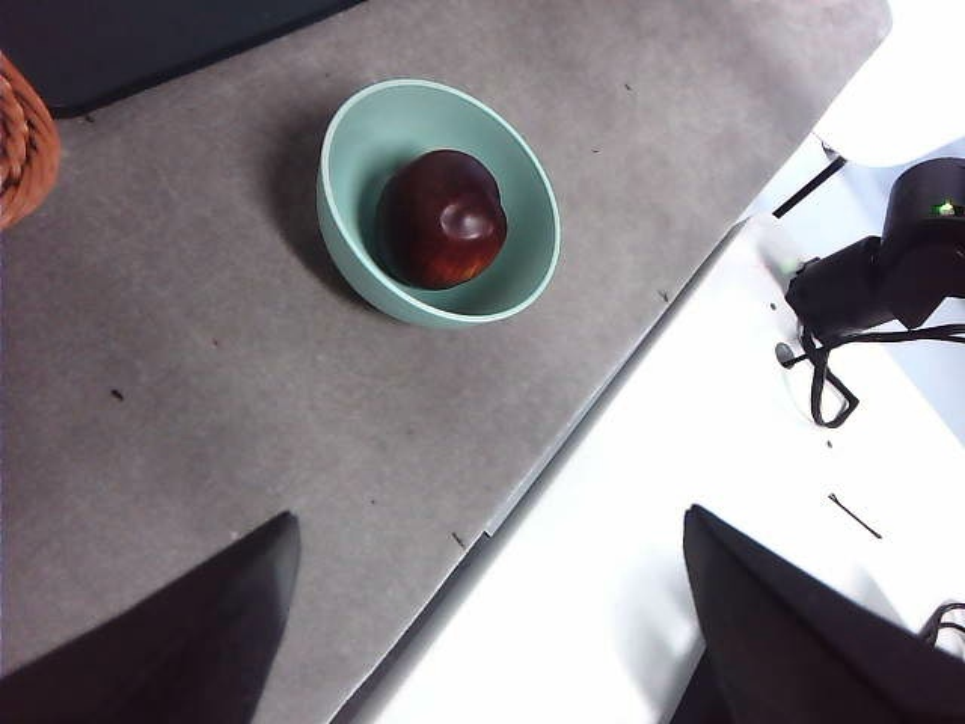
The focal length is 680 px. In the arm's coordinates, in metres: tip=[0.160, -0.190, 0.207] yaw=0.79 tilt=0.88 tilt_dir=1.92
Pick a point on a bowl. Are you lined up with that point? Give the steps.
Bowl: pixel (394, 121)
Spot straight below the gripper: (283, 604)
Offset right in the image ≈ 0.018 m
Offset up in the image ≈ 0.219 m
Image right, in the arm's axes = (cos(yaw), sin(yaw)) = (cos(0.79), sin(0.79)) = (0.704, 0.710)
Image up, in the arm's axes = (-sin(yaw), cos(yaw)) = (-0.710, 0.704)
Move = offset right × image right + offset up × image up = 0.018 × (0.704, 0.710) + 0.219 × (-0.710, 0.704) = (-0.143, 0.167) m
Goal = tip + move = (0.160, -0.190) + (-0.143, 0.167) = (0.017, -0.023) m
Length of the move = √((-0.143)² + 0.167²) = 0.220 m
Lined up (within 0.02 m)? 0.220 ≥ 0.02, so no
